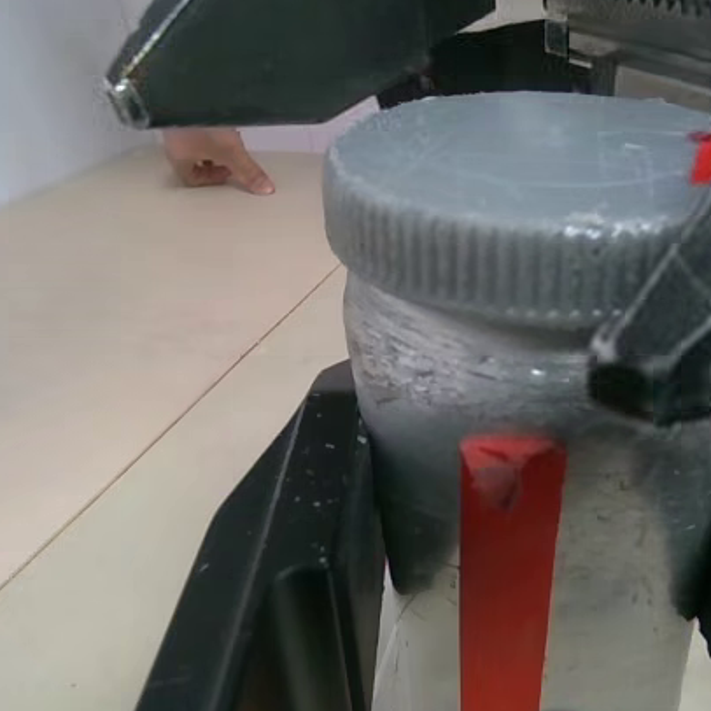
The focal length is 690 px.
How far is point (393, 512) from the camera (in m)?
0.074
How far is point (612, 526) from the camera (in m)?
0.065
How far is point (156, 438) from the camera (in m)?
0.344
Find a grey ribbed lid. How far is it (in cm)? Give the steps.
Pixel: (529, 197)
Edge pixels: (323, 193), (683, 222)
Apparent size = sqrt((683 - 323)^2 + (222 - 193)^2) = 361 px
Physical size ≈ 3.1 cm
Distance from the camera = focal length * physical size / apparent size = 690 * 3.1 / 361 = 5.9 cm
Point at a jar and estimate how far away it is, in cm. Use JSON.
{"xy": [529, 484], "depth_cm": 6.1}
